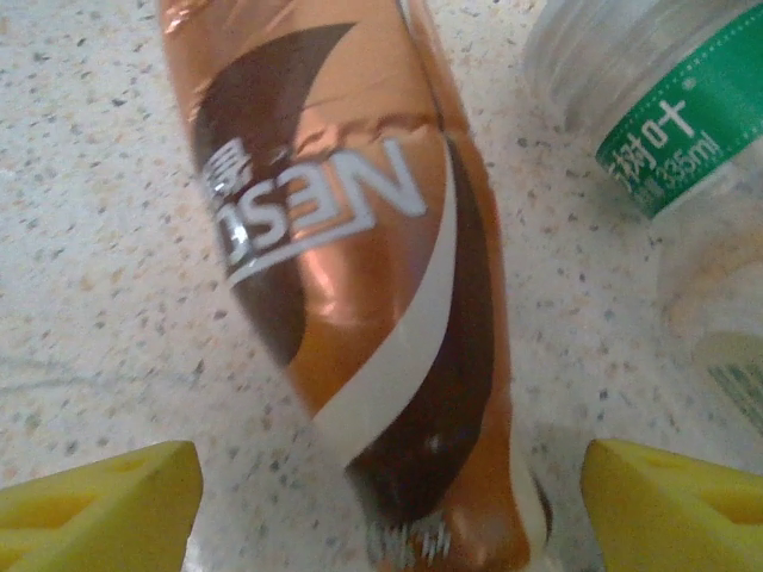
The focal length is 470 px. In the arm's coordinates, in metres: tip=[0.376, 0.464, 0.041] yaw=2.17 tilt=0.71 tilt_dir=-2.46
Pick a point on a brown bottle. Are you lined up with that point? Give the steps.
Brown bottle: pixel (340, 167)
Going straight down, the gripper lands at: (390, 464)
Gap right in the image ~ -0.004 m
Gap up in the image ~ 0.047 m
Image right, in the arm's axes = (cos(yaw), sin(yaw)) = (cos(2.17), sin(2.17)) = (-0.564, 0.826)
Image up, in the arm's axes = (-sin(yaw), cos(yaw)) = (-0.826, -0.564)
Move = gap right * image right + gap up * image up = -0.004 * (-0.564, 0.826) + 0.047 * (-0.826, -0.564) = (-0.037, -0.030) m
Target = tip + move = (0.376, 0.464) + (-0.037, -0.030) = (0.339, 0.434) m
Length of the move = sqrt((-0.037)**2 + (-0.030)**2) = 0.048 m
Lined up (within 0.02 m)? 0.048 >= 0.02, so no
